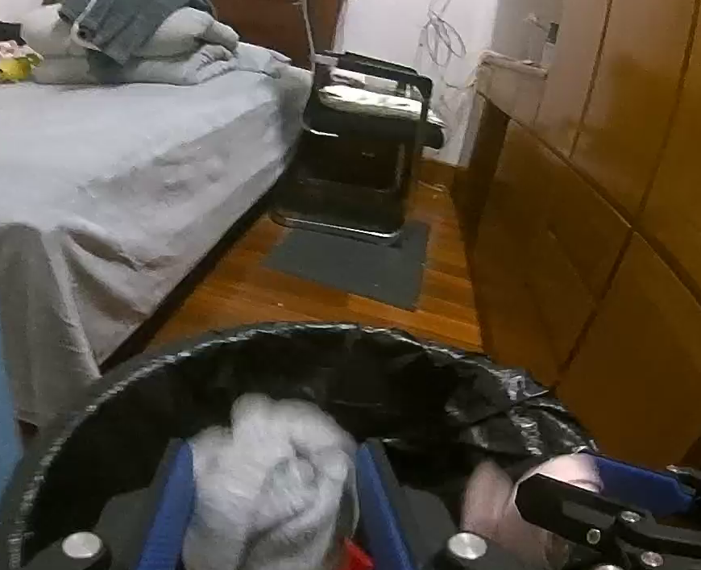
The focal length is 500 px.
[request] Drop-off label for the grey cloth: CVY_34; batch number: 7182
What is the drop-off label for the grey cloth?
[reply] The drop-off label for the grey cloth is CVY_34.
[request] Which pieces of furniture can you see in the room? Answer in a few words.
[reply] A bed, a chair and wooden cabinets
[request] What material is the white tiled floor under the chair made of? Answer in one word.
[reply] Wood
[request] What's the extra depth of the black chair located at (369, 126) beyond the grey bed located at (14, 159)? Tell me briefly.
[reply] 91.1 centimetres.
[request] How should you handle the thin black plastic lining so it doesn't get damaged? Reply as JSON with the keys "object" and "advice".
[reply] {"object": "black plastic lining", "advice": "Keep the gripper tips from snagging or pulling on it, as thin plastic tears easily."}
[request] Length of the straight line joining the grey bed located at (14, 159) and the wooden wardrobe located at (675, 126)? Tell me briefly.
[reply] Roughly 105.3 centimetres in a straight line.
